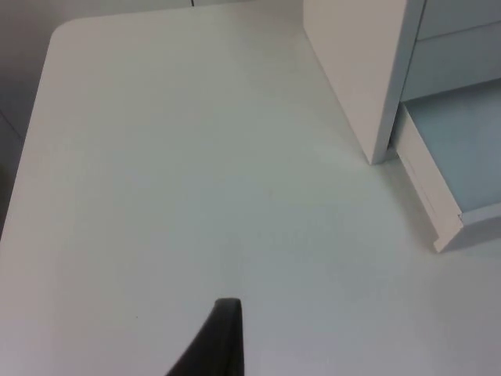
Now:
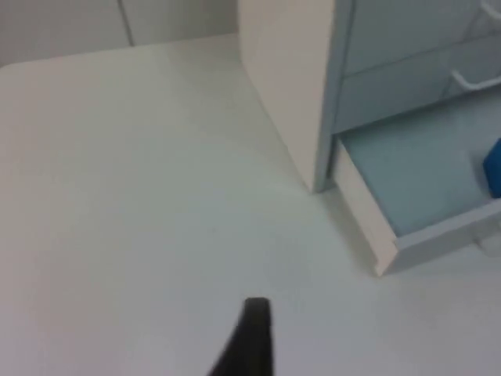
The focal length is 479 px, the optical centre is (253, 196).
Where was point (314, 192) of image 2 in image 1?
[373, 163]
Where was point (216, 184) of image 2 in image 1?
[272, 150]
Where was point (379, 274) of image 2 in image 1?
[438, 250]
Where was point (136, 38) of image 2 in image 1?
[196, 0]
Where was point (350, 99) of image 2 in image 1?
[422, 65]
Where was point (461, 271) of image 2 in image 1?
out of view
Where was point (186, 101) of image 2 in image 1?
[245, 65]
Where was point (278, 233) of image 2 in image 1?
[334, 203]
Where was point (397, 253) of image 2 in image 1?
[461, 229]
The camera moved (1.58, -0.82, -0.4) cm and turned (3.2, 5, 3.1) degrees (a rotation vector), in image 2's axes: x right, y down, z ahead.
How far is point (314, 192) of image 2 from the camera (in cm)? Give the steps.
In image 1: (373, 163)
Lens distortion: small
Without the rotation = (373, 163) rotated by (-3.2, -5, -3.1) degrees = (328, 185)
Disparity in x = 328 - 314 = 14 px
Pixels from centre = 328 - 253 = 75 px
Depth = (focal length * move right - pixels from centre * move ahead) / disparity = (479 * 1.58 - 75 * (-0.4)) / 14 = (756.82 - (-30)) / 14 = 786.82 / 14 = 56.2 cm
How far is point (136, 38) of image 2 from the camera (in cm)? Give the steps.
In image 1: (196, 0)
Lens distortion: small
Without the rotation = (196, 0) rotated by (-3.2, -5, -3.1) degrees = (145, 32)
Disparity in x = 145 - 136 = 9 px, too small to triangulate
Depth: about 73.0 cm
